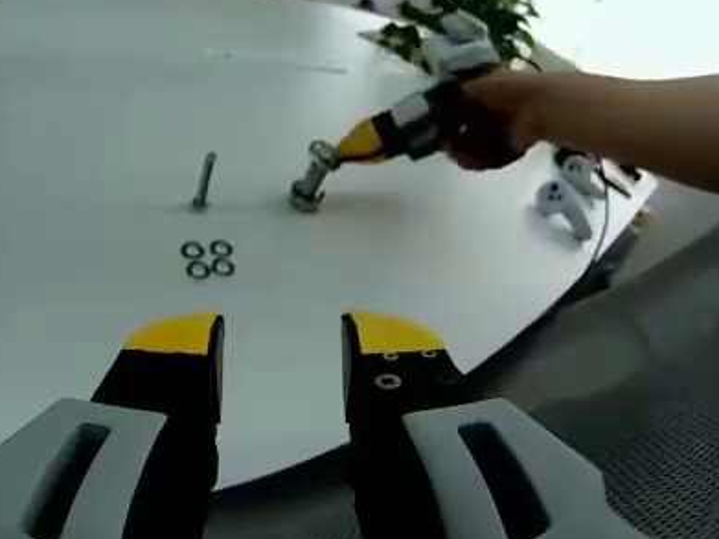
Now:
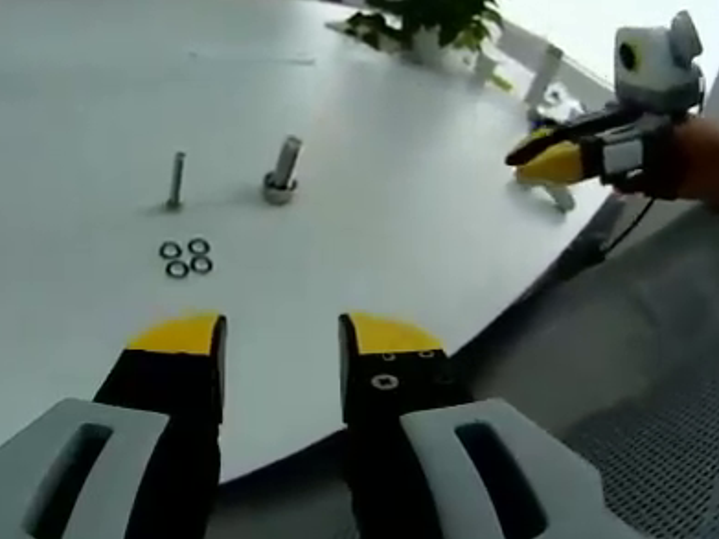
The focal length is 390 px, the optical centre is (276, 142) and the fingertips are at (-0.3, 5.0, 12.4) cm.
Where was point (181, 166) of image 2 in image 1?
[210, 167]
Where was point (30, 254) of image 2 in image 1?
[49, 242]
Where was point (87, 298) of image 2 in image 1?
[103, 292]
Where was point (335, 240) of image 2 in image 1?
[358, 252]
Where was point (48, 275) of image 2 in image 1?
[66, 264]
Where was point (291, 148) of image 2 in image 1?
[319, 157]
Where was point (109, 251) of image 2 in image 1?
[130, 246]
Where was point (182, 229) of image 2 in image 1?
[206, 230]
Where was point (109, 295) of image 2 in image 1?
[126, 290]
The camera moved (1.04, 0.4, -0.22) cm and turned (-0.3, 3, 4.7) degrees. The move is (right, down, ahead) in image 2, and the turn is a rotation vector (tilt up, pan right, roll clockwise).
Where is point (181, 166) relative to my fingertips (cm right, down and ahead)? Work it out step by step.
Same point in image 1: (210, 167)
Lens distortion: too large to triangulate
Depth by eye ≈ 32.6 cm
Right of the camera ≈ -8.1 cm
Down from the camera ≈ 2.0 cm
From the fingertips = (right, down, depth) - fingertips = (-8.1, 2.0, 32.6) - (-0.3, 5.0, 12.4) = (-7.8, -3.0, 20.2) cm
Between the fingers? no
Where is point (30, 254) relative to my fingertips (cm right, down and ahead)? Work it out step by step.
Same point in image 1: (49, 242)
Lens distortion: too large to triangulate
Depth by eye ≈ 25.8 cm
Right of the camera ≈ -19.7 cm
Down from the camera ≈ 9.0 cm
From the fingertips = (right, down, depth) - fingertips = (-19.7, 9.0, 25.8) - (-0.3, 5.0, 12.4) = (-19.4, 4.0, 13.4) cm
Between the fingers? no
